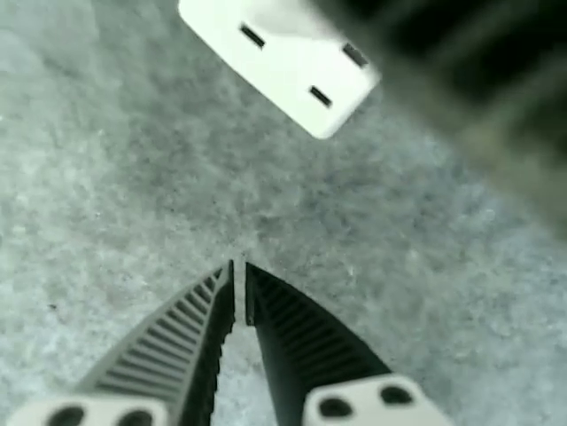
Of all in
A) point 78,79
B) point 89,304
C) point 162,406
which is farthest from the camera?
point 89,304

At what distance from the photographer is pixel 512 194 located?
0.115 metres

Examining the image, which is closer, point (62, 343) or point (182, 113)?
point (182, 113)

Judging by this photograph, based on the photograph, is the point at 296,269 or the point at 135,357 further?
the point at 296,269

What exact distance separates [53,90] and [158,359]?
76 mm

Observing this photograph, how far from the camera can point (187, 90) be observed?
0.343 feet

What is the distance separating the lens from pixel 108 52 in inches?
4.00

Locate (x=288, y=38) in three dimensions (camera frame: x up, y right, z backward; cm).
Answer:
(4.2, 0.3, -9.9)

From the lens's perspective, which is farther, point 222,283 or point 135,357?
point 222,283

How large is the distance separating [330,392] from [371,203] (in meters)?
0.060

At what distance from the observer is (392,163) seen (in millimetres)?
112

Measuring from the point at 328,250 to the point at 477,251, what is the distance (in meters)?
0.045

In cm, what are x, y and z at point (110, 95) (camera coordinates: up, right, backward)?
(3.0, -4.3, -10.7)

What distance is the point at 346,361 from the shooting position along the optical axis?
0.084 meters

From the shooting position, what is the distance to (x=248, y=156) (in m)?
0.111

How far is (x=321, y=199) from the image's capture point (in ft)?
0.381

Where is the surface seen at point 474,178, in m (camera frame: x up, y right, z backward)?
(0.008, 0.056, -0.114)

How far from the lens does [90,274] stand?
0.416ft

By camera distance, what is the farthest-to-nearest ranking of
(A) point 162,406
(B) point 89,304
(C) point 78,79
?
(B) point 89,304 → (C) point 78,79 → (A) point 162,406

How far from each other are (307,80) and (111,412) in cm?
8.3

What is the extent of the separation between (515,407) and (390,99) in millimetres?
124

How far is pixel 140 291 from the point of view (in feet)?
0.419
